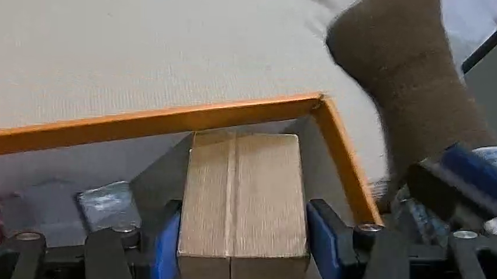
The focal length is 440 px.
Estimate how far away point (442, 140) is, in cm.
28.6
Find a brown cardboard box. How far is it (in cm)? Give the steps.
Location: (242, 233)
Opposite edges: (180, 227), (305, 227)
Span in pixels = 305 − 180 = 125 px
True span ≈ 3.7 cm
Depth = focal length × true span / span in pixels = 440 × 3.7 / 125 = 13.0 cm
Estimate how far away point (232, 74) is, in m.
0.30
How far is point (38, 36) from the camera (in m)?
0.27
